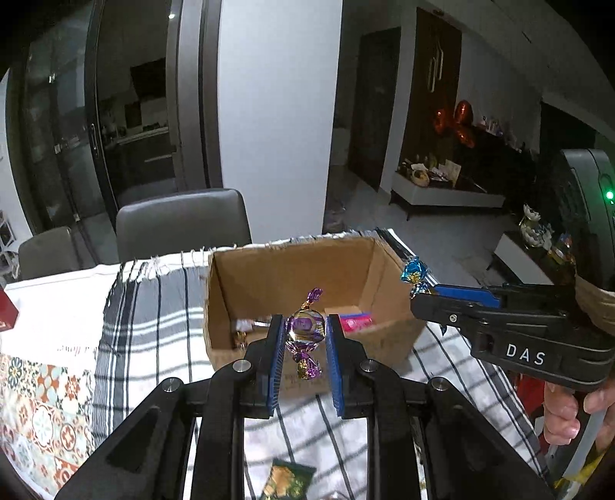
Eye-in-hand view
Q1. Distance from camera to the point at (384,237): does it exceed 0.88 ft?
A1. yes

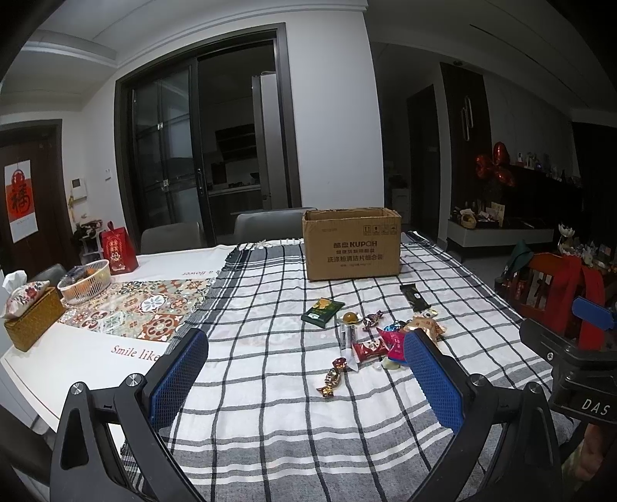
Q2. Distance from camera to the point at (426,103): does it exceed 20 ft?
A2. no

